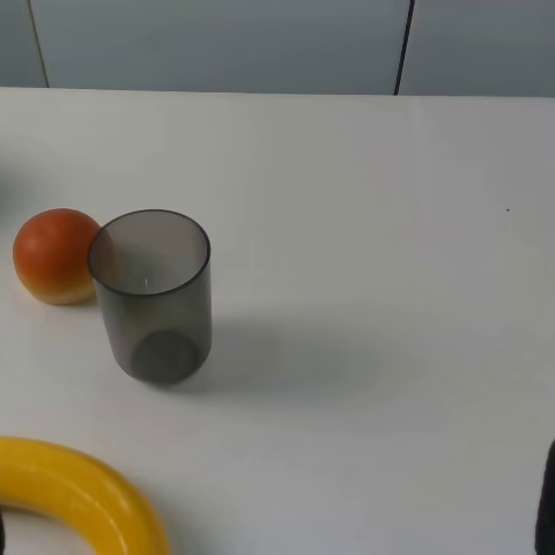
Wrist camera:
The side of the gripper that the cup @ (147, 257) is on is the left.
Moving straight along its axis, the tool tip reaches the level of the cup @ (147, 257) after 30.5 cm.
